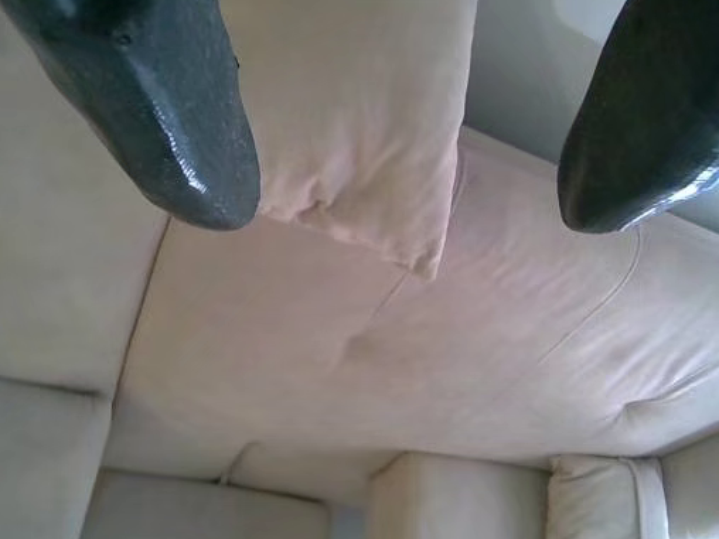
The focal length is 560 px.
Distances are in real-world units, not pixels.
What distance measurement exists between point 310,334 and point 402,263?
1.100 feet

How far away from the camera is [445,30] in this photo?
1.665 feet

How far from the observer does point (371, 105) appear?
0.454 metres

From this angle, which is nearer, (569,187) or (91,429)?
(569,187)

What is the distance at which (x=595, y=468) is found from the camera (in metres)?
1.111

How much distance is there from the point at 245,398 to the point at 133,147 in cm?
91.6

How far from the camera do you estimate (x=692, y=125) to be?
68mm

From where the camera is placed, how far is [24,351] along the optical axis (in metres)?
0.848

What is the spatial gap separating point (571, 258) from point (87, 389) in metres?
0.787

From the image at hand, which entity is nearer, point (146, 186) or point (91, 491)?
point (146, 186)

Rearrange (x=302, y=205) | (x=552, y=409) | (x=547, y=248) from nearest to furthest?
1. (x=302, y=205)
2. (x=547, y=248)
3. (x=552, y=409)

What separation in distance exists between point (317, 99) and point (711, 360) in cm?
80.2

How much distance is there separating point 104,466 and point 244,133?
4.154ft

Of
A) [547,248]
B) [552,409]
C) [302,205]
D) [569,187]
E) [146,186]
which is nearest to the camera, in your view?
[146,186]

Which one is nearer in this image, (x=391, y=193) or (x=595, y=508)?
(x=391, y=193)

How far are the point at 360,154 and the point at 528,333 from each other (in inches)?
19.07

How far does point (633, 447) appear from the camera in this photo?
1.113m

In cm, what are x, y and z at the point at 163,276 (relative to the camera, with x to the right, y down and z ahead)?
(-26.1, 0.8, 75.4)

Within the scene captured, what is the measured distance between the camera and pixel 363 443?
109.1 centimetres

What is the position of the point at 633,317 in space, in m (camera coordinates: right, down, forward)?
(0.397, 0.069, 0.822)

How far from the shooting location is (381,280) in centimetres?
73.8

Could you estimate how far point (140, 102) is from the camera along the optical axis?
6.1 centimetres

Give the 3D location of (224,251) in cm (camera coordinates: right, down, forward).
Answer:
(-16.6, -2.4, 69.7)
